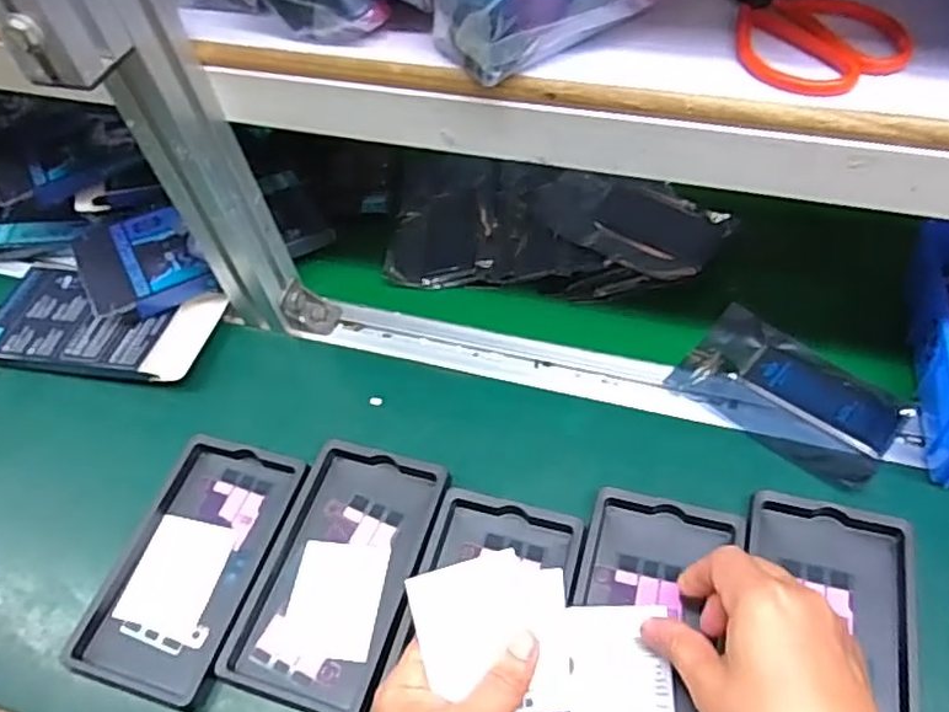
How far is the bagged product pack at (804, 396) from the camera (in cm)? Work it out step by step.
Edges: (698, 342), (885, 455)
Physical size ≈ 15.4 cm
Apparent size = √((885 − 698)² + (455 − 342)²) = 218 px
Focal length ≈ 730 px
Distance from the camera = focal length × physical size / apparent size = 730 × 15.4 / 218 = 51.6 cm
